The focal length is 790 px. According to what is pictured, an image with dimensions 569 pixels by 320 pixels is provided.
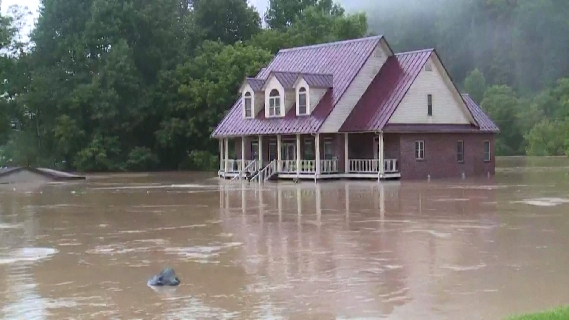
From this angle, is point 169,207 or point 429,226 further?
point 169,207

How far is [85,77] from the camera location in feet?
190

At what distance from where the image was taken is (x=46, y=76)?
58.2m

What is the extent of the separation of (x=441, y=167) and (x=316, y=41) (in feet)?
86.1

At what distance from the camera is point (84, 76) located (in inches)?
2276

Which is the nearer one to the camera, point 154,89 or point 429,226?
point 429,226

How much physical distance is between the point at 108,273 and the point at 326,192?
1878 cm

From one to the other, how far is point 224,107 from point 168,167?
323 inches

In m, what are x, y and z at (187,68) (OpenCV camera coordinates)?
(-7.22, -6.80, 58.91)

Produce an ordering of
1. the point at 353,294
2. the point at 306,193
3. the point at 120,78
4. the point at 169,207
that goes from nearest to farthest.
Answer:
the point at 353,294, the point at 169,207, the point at 306,193, the point at 120,78

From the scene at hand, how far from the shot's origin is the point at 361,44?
43156 millimetres

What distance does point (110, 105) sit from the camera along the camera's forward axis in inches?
2231

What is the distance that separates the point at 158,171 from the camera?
59.8 metres

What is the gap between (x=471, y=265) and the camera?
12.8m

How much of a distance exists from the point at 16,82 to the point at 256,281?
51807mm

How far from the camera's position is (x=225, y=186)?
36406mm

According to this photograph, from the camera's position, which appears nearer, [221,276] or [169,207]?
[221,276]

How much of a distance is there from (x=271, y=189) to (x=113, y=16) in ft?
96.0

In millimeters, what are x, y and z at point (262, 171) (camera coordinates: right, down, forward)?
(-1172, 606, 41938)

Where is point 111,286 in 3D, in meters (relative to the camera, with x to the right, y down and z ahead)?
(-2.58, 1.88, 11.77)

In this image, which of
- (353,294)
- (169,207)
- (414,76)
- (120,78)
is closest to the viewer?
(353,294)

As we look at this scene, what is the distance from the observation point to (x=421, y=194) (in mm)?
28828

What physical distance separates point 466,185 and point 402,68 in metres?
9.69
